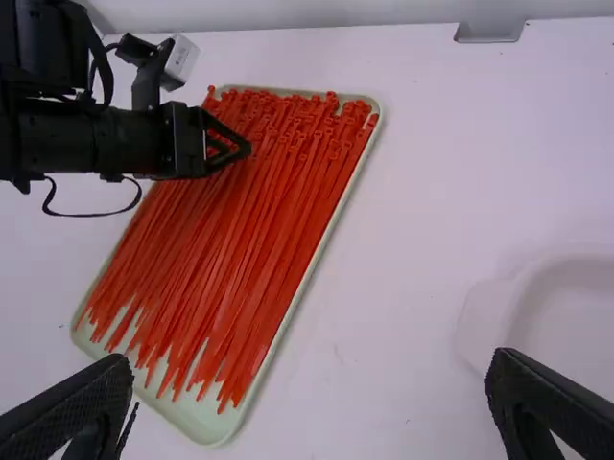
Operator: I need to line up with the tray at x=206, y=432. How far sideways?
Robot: left by 8.9 cm
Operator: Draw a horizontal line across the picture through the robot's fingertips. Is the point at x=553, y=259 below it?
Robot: no
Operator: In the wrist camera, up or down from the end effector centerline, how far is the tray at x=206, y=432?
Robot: down by 22.3 cm
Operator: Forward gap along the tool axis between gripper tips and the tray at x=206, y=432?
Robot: roughly 14.5 cm
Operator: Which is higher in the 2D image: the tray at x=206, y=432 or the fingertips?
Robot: the fingertips
